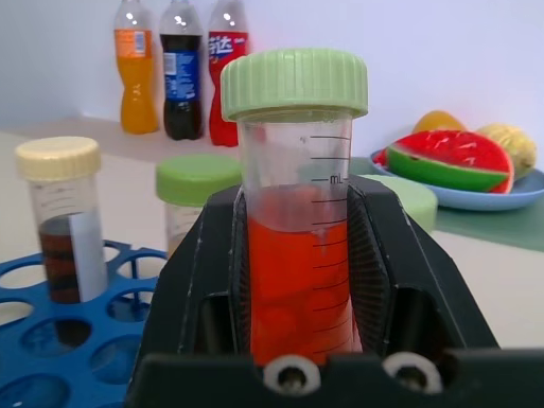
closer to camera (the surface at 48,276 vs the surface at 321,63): the surface at 321,63
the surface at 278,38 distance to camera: 63 cm
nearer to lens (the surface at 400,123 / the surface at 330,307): the surface at 330,307
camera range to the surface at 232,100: 8 cm
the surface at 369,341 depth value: 7 cm
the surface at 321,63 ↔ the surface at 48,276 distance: 17 cm
